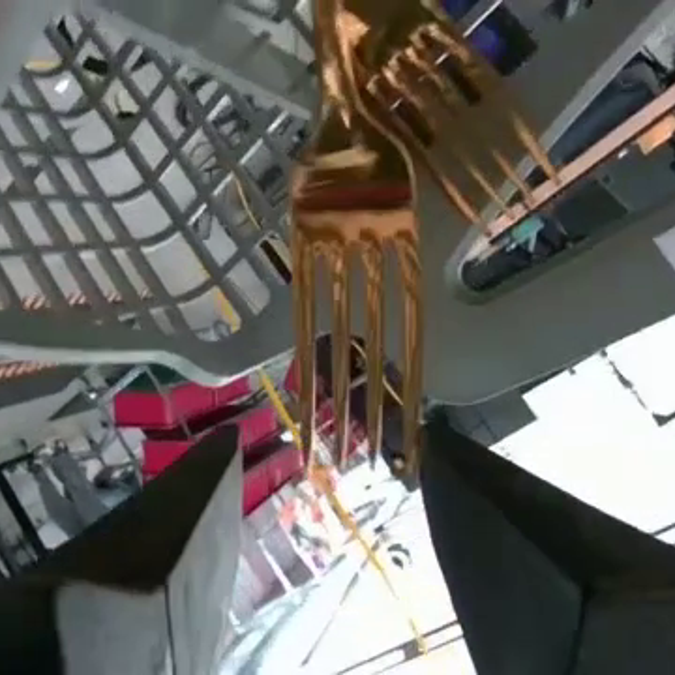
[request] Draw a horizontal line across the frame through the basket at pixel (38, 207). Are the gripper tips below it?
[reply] yep
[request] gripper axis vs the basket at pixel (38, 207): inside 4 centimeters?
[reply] nope
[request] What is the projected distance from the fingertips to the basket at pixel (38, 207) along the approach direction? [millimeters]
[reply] around 47 millimeters
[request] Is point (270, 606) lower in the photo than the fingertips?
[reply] yep
